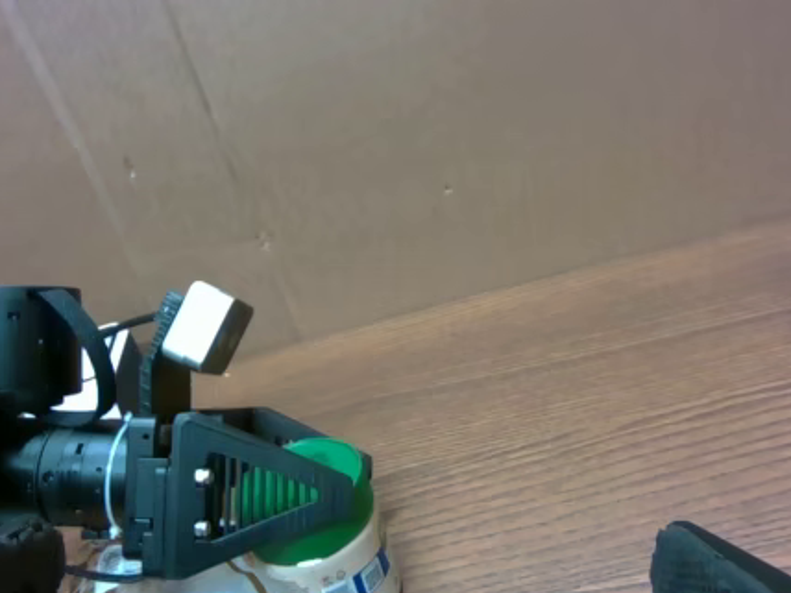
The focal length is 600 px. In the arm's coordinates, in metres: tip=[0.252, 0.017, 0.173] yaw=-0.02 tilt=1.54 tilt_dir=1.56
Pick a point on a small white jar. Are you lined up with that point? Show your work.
Small white jar: pixel (329, 577)
Where the gripper would land, going straight down: below the picture
Error right in the picture ≈ -0.062 m
Error up in the picture ≈ 0.127 m
Picture right, in the arm's axes = (cos(yaw), sin(yaw)) = (cos(-0.02), sin(-0.02)) = (1.000, -0.020)
Picture up, in the arm's axes = (-sin(yaw), cos(yaw)) = (0.020, 1.000)
Move = error right × picture right + error up × picture up = -0.062 × (1.000, -0.020) + 0.127 × (0.020, 1.000) = (-0.059, 0.128) m
New position = tip + move = (0.252, 0.017) + (-0.059, 0.128) = (0.193, 0.145) m
Distance to move = √((-0.059)² + 0.128²) = 0.141 m
Lined up (within 0.02 m)? 0.141 ≥ 0.02, so no
